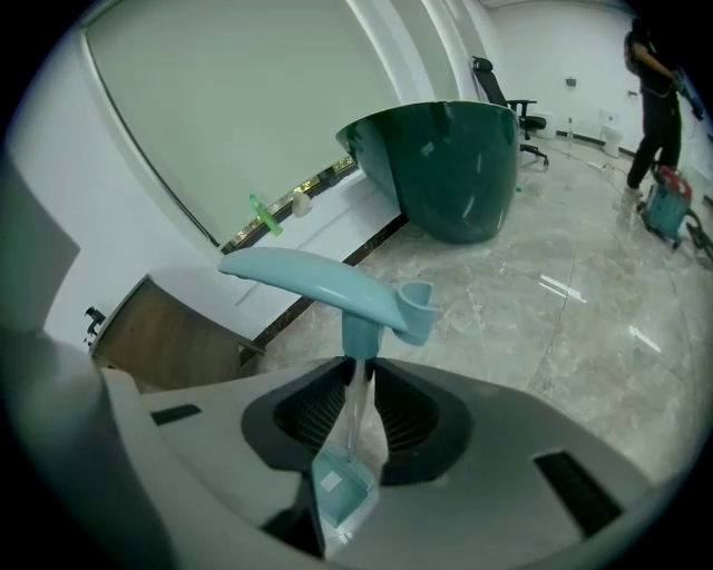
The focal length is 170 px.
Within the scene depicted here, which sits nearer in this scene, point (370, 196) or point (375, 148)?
point (375, 148)

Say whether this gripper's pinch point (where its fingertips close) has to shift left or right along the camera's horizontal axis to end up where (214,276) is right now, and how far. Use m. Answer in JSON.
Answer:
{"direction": "left", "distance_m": 0.665}

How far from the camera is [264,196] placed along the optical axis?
0.771 meters

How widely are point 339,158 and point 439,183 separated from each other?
69.3cm

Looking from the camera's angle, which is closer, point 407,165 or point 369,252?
point 407,165

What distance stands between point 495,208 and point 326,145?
3.015ft

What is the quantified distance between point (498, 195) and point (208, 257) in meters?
1.229

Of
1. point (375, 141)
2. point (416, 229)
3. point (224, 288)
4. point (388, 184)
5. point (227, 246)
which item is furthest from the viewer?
point (416, 229)

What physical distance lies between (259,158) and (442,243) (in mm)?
1083

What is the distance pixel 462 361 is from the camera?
1.653 feet

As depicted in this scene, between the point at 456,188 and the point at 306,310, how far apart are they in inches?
38.16

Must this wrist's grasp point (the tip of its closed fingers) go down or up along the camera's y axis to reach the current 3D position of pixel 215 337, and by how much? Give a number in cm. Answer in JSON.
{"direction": "down", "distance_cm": 22.8}

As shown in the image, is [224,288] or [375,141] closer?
[375,141]

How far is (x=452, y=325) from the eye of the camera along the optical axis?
1.970 feet

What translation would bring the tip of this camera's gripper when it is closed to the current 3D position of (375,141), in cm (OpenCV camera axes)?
(5.8, -45.7, 30.7)

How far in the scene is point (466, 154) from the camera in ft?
1.161

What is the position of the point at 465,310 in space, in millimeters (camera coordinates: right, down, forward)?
(433, 123, 616)

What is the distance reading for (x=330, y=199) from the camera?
818 millimetres

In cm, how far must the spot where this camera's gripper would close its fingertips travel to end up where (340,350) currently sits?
69.7

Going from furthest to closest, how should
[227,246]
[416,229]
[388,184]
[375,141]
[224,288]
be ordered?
[416,229], [227,246], [224,288], [388,184], [375,141]

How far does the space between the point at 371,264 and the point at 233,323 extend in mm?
866

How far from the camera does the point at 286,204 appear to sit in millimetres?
945

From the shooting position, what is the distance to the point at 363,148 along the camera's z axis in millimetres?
472

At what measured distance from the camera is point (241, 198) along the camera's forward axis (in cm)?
71.2

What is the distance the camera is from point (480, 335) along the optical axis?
52.9cm

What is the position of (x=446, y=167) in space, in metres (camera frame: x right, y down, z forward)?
(0.259, -0.332, 0.414)

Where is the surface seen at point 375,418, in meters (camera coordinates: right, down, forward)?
(0.061, 0.487, 0.496)
